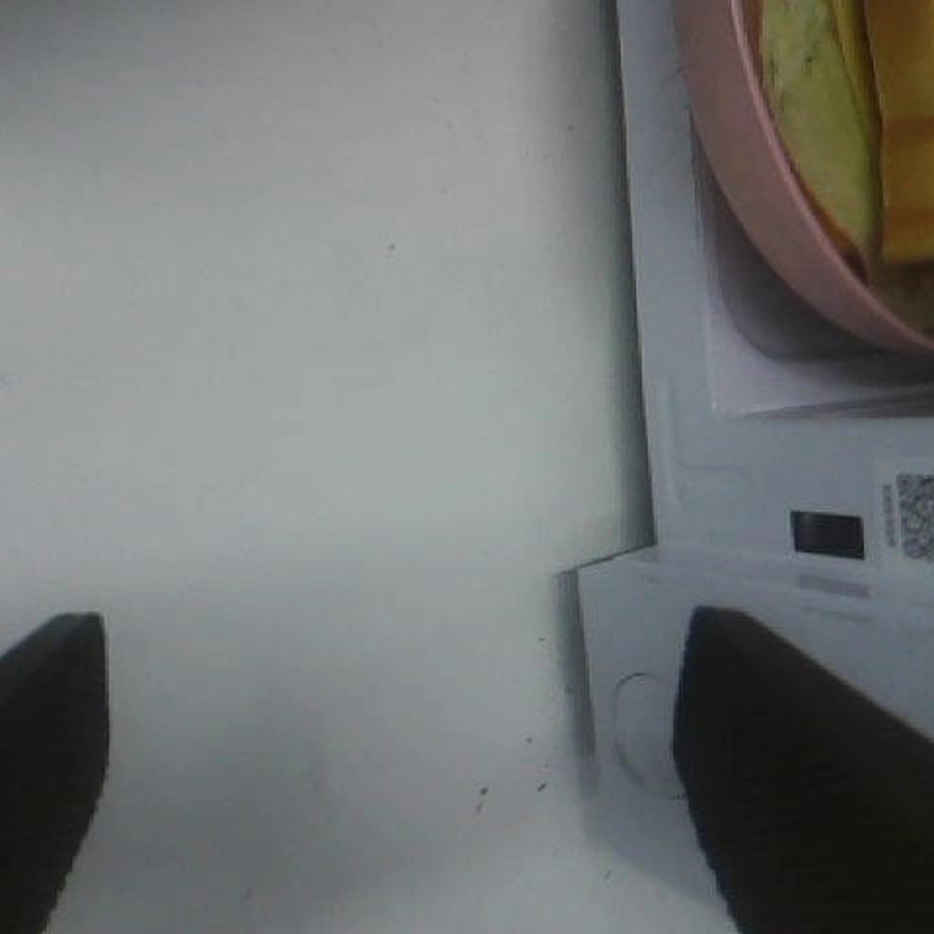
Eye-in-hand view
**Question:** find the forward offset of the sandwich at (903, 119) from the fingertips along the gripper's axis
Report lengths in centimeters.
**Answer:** 17.8 centimeters.

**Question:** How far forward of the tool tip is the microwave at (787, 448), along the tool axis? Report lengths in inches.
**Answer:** 4.9 inches.

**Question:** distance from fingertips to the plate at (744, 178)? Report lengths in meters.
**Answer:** 0.195 meters.

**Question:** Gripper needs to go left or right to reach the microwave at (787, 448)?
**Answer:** Right.

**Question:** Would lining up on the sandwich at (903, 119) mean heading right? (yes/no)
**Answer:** Yes.

